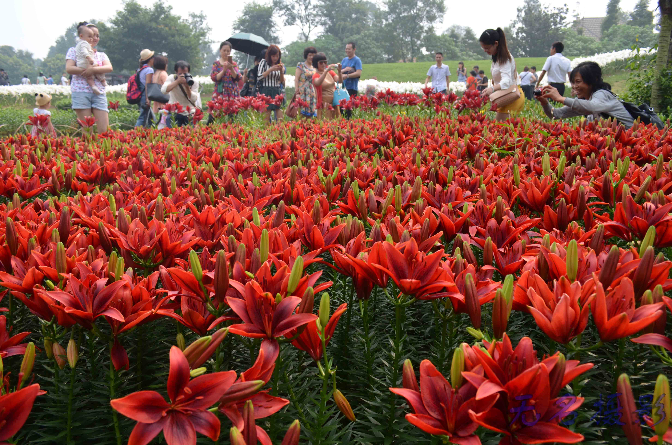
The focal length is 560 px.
From the woman taking photo with phone at column 586, row 97 to the black backpack at column 638, row 112 it is 0.4m.
The distance from the camera to the black backpack at column 638, row 112 is 4.2m.
The image puts the woman taking photo with phone at column 586, row 97 at a depth of 4.5m.
From the viewpoint of this photo, the spot at pixel column 147, row 253 is 2.0m away.
When the spot at pixel column 467, row 359 and the spot at pixel column 84, row 79 are compared by camera distance, the farther is the spot at pixel column 84, row 79.
As the crow flies, the spot at pixel column 281, row 322 to the spot at pixel column 84, row 79 is 5.0m.
The spot at pixel column 281, row 322 sits 1.8m from the camera.
